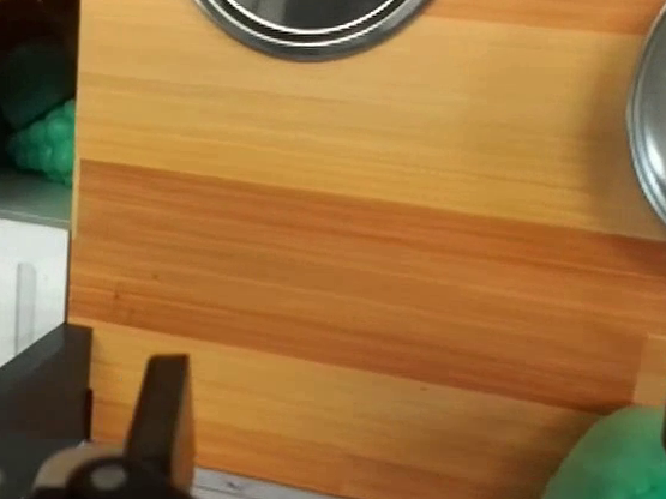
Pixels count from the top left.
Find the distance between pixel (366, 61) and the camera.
33.4cm
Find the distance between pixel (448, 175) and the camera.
33.8cm
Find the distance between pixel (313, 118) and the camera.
34.3cm
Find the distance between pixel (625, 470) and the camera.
32.5cm
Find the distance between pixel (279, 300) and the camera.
36.5cm
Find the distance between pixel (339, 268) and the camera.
35.6cm
